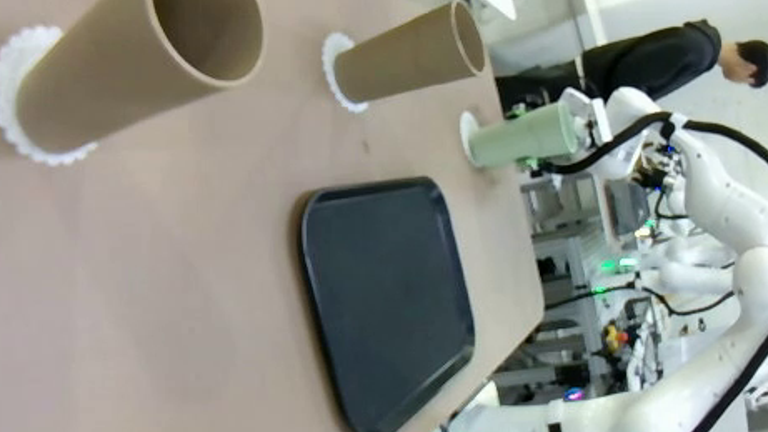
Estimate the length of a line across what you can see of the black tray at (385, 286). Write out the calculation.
Actual size ≈ 26.1 cm
Opposite edges: (363, 186), (415, 412)
Apparent size = sqrt((415 - 363)^2 + (412 - 186)^2) = 232 px
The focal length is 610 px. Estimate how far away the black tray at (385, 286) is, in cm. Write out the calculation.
Depth = focal length * actual size / apparent size = 610 * 26.1 / 232 = 68.6 cm
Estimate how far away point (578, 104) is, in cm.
103.1
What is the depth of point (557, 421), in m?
1.068
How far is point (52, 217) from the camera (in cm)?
32.4
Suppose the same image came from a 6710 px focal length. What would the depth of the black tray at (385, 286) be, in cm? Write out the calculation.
Depth = focal length * actual size / apparent size = 6710 * 26.1 / 232 = 754.9 cm
